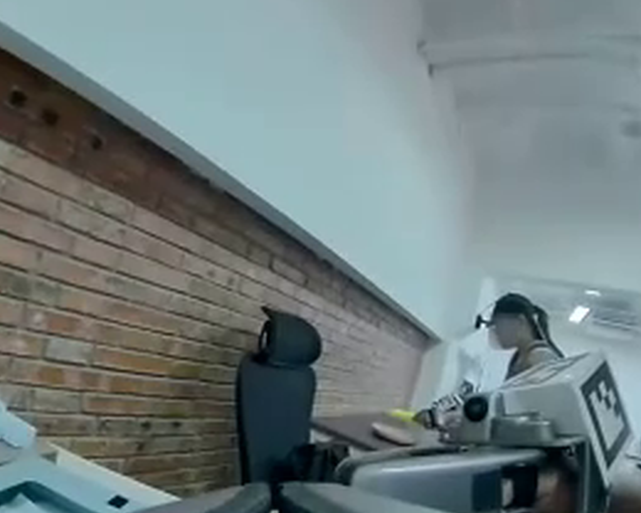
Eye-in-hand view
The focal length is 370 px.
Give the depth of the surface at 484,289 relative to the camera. approx. 3.40m
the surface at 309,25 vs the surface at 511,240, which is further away the surface at 511,240
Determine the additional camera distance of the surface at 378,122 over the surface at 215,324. approx. 0.54m
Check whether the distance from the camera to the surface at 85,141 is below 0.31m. no
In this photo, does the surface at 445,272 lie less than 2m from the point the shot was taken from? no
